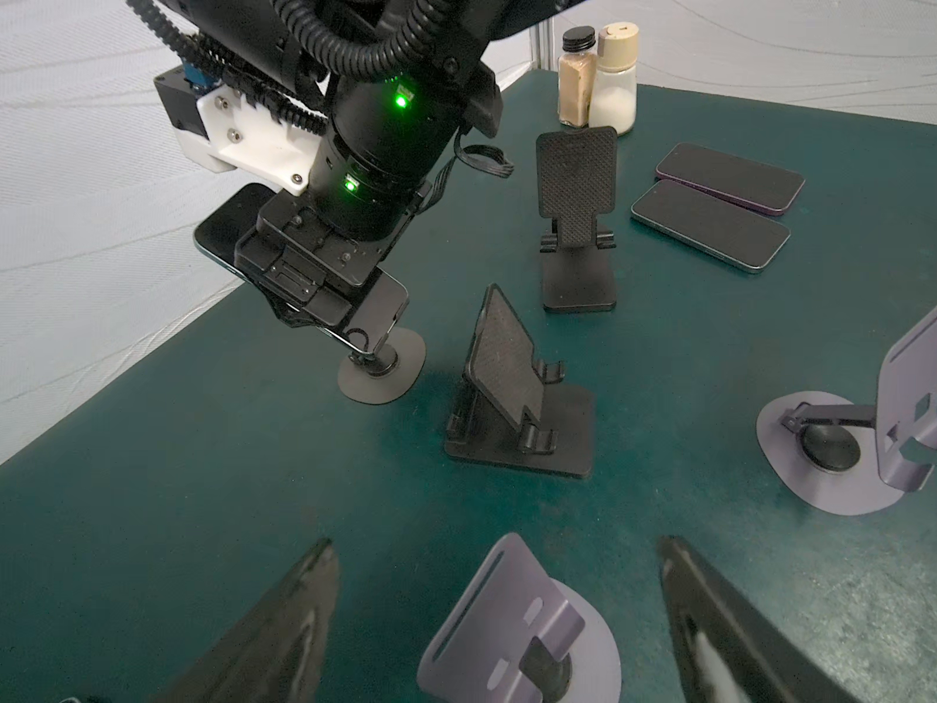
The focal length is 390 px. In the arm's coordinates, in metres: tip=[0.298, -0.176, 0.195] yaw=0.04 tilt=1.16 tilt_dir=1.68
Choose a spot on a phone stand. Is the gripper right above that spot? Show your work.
Phone stand: at (575, 157)
Going straight down, the gripper lands at: (532, 624)
Offset right in the picture ≈ 0.061 m
Offset up in the picture ≈ 0.306 m
Picture right, in the arm's axes = (cos(yaw), sin(yaw)) = (cos(0.04), sin(0.04)) = (0.999, 0.040)
Picture up, in the arm's axes = (-sin(yaw), cos(yaw)) = (-0.040, 0.999)
Move = offset right × picture right + offset up × picture up = 0.061 × (0.999, 0.040) + 0.306 × (-0.040, 0.999) = (0.049, 0.308) m
New position = tip + move = (0.298, -0.176) + (0.049, 0.308) = (0.347, 0.132) m
Distance to move = √(0.049² + 0.308²) = 0.312 m
Lined up (within 0.02 m)? 0.312 ≥ 0.02, so no
